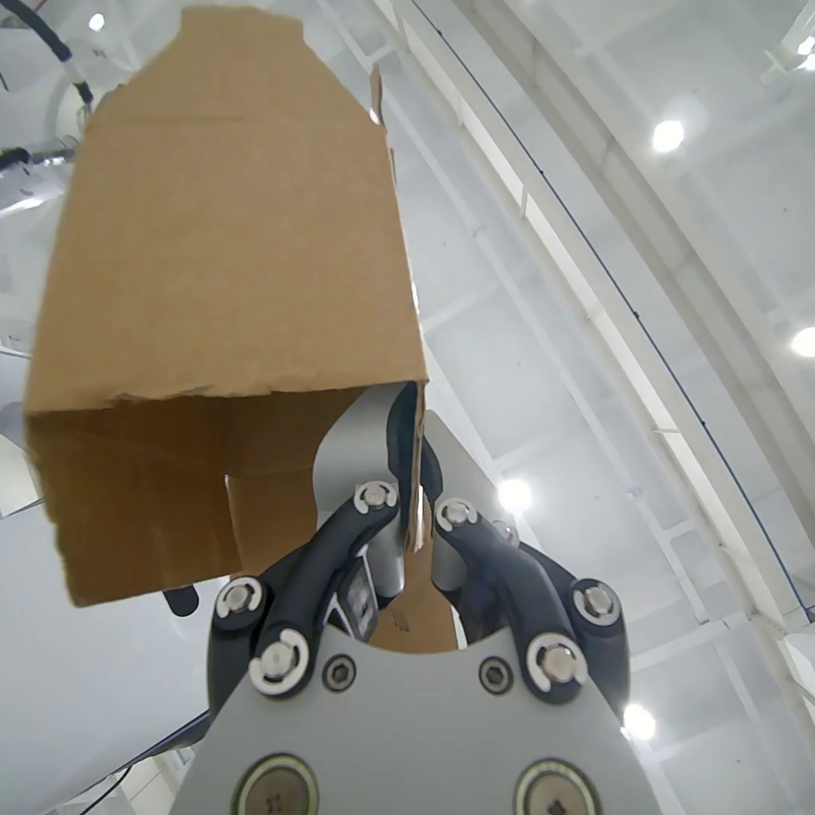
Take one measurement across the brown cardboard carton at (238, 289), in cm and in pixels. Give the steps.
Physical size ~ 10.5 cm
Edges: (38, 324), (406, 260)
Size in pixels = sqrt((406 - 38)**2 + (324 - 260)**2) = 374 px
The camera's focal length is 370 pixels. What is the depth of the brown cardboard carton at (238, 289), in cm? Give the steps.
Depth = focal length * physical size / size in pixels = 370 * 10.5 / 374 = 10.4 cm
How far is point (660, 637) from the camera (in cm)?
441.2
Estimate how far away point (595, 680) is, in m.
0.065
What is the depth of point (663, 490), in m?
4.555
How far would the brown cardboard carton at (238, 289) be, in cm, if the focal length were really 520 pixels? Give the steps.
Depth = focal length * physical size / size in pixels = 520 * 10.5 / 374 = 14.6 cm
